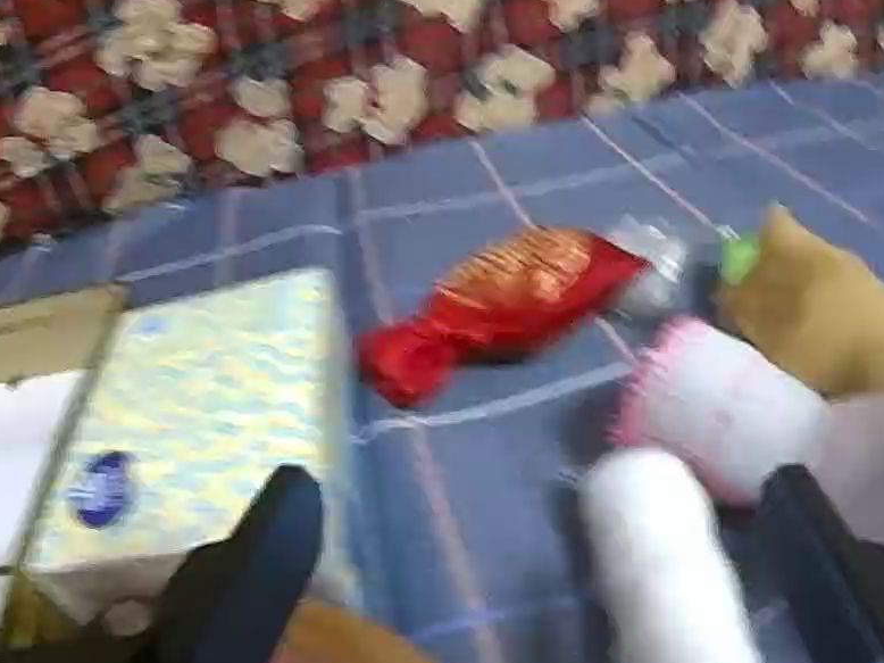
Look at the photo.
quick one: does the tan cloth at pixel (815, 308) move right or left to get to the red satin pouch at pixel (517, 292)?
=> left
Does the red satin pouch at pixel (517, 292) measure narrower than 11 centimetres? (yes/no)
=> yes
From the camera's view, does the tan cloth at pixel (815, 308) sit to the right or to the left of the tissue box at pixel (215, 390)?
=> right
